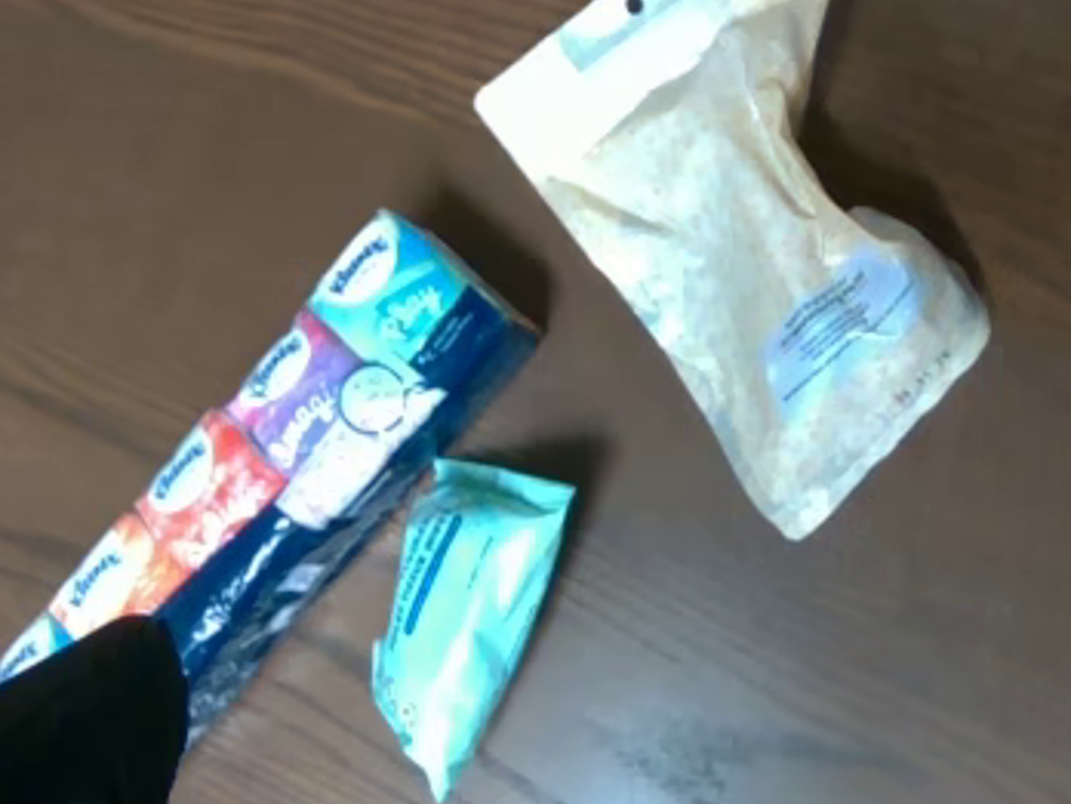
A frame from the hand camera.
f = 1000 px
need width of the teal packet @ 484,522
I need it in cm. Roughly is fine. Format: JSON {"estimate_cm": 5}
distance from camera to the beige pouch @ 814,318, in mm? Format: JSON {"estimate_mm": 361}
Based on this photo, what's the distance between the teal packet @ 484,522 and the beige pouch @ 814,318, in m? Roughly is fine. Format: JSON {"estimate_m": 0.14}
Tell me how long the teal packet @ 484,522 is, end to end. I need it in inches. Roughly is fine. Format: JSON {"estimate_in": 4}
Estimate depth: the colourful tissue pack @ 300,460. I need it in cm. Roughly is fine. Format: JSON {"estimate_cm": 38}
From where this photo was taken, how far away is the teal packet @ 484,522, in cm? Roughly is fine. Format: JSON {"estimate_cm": 38}
